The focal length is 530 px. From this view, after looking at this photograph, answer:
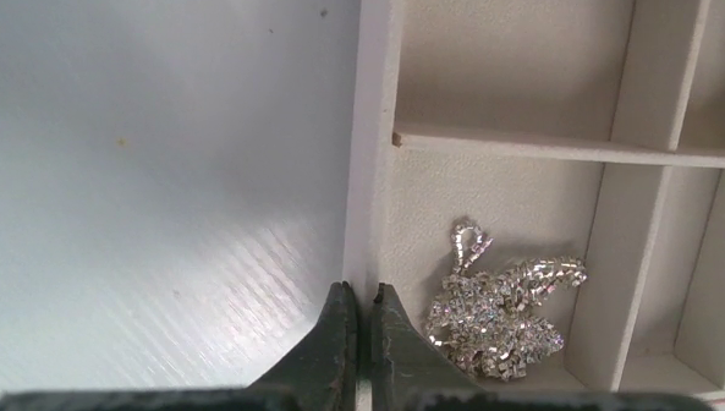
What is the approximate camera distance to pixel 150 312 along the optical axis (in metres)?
0.165

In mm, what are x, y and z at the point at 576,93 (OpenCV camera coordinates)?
(68, -35, 167)

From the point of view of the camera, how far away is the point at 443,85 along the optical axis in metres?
0.155

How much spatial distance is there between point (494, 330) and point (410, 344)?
0.092 meters

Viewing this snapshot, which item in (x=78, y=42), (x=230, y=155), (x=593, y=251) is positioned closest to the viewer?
(x=78, y=42)

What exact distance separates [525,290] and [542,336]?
21 millimetres

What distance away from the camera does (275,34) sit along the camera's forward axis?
145 millimetres

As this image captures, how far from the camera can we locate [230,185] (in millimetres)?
157

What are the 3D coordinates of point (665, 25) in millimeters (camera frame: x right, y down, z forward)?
(90, -53, 156)

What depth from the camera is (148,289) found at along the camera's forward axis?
0.163 meters

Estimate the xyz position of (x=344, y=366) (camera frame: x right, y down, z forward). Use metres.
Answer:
(-0.003, 0.027, 0.088)

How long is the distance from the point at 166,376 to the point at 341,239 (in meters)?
0.075

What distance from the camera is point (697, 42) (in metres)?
0.149

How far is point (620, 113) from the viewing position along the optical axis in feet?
0.559

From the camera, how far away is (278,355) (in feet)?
0.604

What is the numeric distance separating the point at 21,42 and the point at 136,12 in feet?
0.092

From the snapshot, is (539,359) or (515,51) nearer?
(515,51)

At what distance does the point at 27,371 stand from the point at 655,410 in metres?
0.183

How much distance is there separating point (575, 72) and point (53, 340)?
182 millimetres

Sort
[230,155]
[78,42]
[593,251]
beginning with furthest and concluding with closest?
[593,251] > [230,155] > [78,42]

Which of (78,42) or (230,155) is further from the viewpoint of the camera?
(230,155)

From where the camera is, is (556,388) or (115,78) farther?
(556,388)

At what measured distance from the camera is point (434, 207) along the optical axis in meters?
0.164
